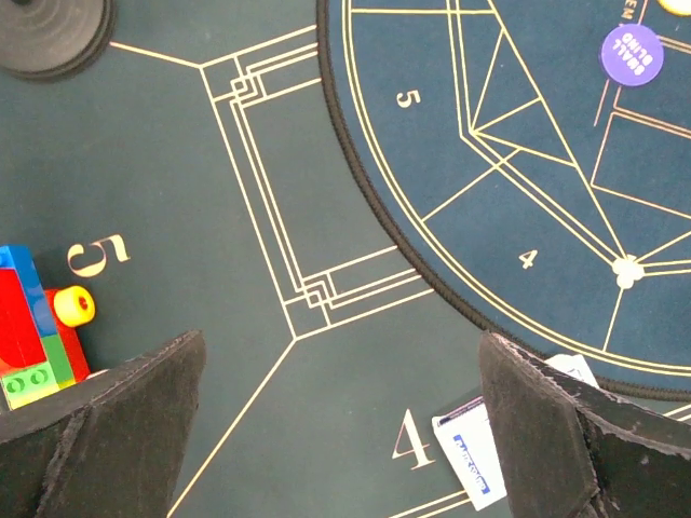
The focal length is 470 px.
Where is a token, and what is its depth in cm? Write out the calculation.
Location: (633, 49)
Edges: (610, 33), (653, 76)
Size in pixels = √((653 − 610)² + (76 − 33)²) = 61 px
Actual size ≈ 4.7 cm
Depth = focal length × actual size ÷ size in pixels = 470 × 4.7 ÷ 61 = 36.2 cm
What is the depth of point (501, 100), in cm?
34.9
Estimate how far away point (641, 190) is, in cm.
35.0
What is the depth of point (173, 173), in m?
0.348
